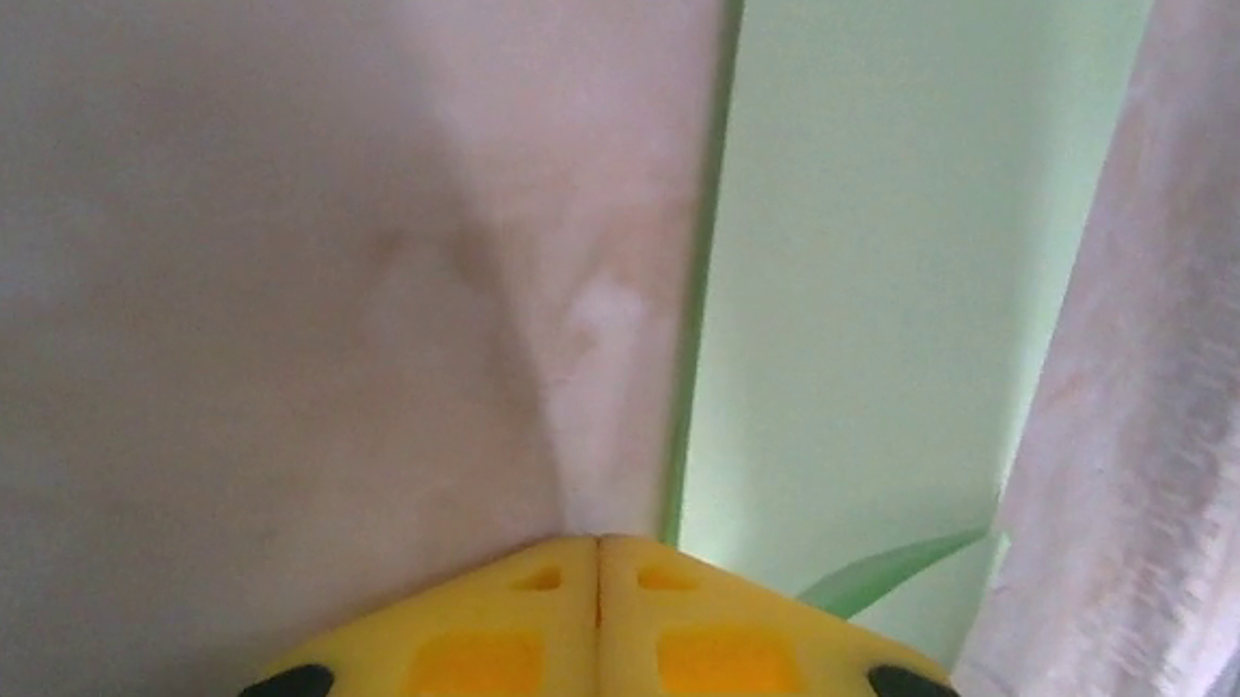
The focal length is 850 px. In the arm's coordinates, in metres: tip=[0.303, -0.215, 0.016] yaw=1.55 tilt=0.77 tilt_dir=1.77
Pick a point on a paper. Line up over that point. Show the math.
Paper: pixel (930, 83)
Going straight down, the gripper lands at: (585, 569)
Offset right in the picture ~ 0.062 m
Offset up in the picture ~ 0.049 m
Picture right, in the arm's axes = (cos(yaw), sin(yaw)) = (cos(1.55), sin(1.55)) = (0.021, 1.000)
Picture up, in the arm's axes = (-sin(yaw), cos(yaw)) = (-1.000, 0.021)
Move = offset right * picture right + offset up * picture up = 0.062 * (0.021, 1.000) + 0.049 * (-1.000, 0.021) = (-0.048, 0.063) m
Goal = tip + move = (0.303, -0.215) + (-0.048, 0.063) = (0.255, -0.152) m
Length of the move = sqrt((-0.048)**2 + 0.063**2) = 0.079 m
Lined up already (within 0.02 m)? 0.079 >= 0.02, so no
